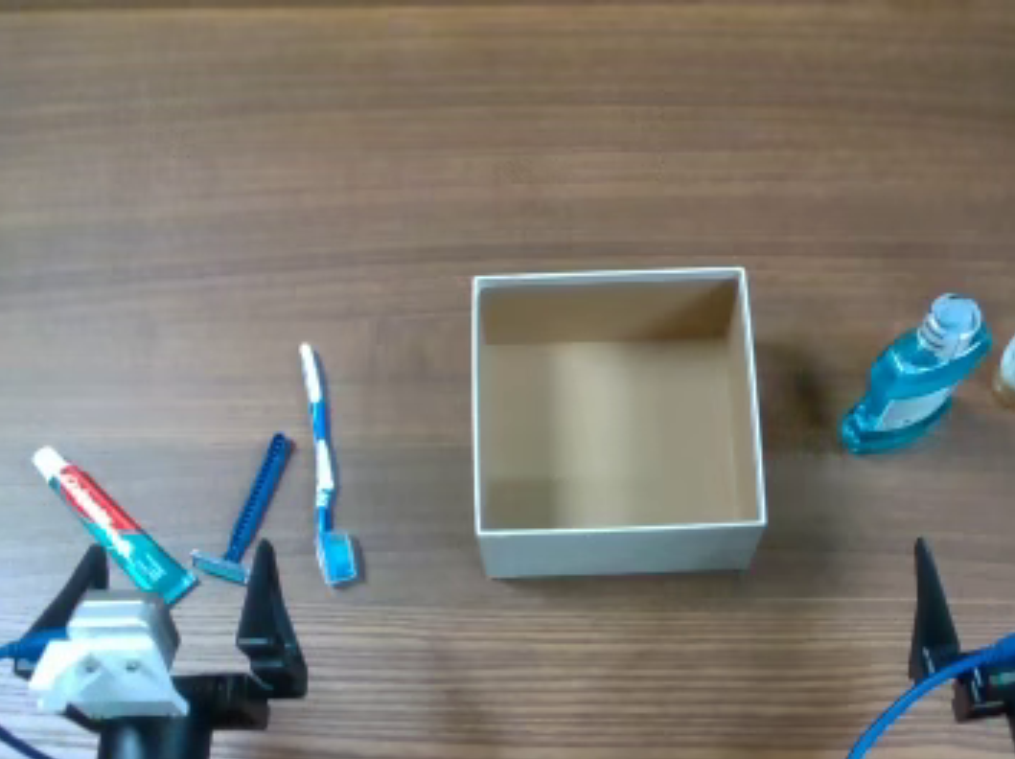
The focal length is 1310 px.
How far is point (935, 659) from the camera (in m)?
0.690
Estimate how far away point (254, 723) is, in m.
0.725
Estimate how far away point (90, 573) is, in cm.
74.1
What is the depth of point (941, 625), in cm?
70.0
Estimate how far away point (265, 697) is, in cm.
74.0
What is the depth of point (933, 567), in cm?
72.5
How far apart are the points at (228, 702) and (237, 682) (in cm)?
1.2
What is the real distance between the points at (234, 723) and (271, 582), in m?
0.081
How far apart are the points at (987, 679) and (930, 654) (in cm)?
3.2
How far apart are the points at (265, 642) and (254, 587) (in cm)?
4.1
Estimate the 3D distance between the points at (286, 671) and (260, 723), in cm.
4.0
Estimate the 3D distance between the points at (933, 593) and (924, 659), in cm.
4.1
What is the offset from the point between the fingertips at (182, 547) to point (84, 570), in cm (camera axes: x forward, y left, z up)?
-1.7, 5.0, -1.2
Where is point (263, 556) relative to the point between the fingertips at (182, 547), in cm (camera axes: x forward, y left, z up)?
-1.9, -5.1, -0.4
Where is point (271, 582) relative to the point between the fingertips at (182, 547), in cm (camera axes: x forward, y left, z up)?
-0.8, -5.3, -1.9
